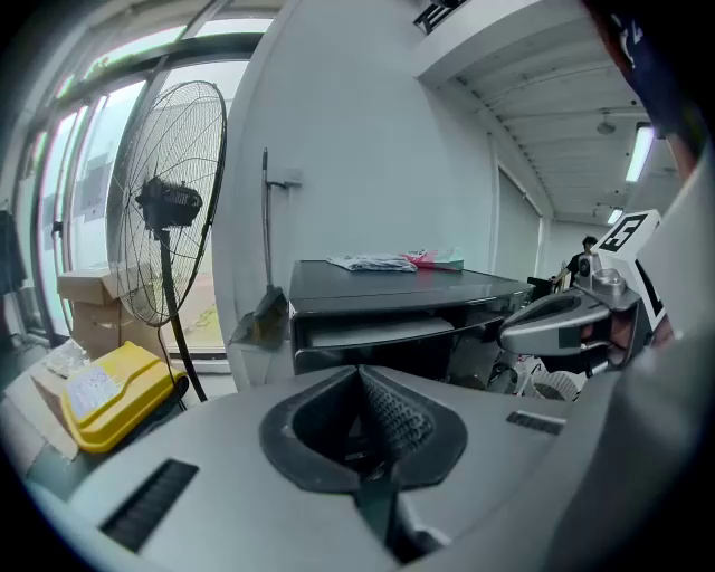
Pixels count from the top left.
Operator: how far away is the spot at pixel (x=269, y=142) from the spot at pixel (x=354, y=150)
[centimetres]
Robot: about 46.0 centimetres
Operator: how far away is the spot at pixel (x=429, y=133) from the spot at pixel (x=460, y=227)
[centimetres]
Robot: about 83.2 centimetres
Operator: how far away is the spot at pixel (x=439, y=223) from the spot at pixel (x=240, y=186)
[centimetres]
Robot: about 131.3 centimetres
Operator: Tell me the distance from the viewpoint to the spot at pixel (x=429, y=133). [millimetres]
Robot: about 1007 millimetres
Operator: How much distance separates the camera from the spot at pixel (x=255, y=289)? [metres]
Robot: about 0.740 metres
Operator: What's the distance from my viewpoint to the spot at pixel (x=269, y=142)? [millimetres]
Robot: about 631 millimetres
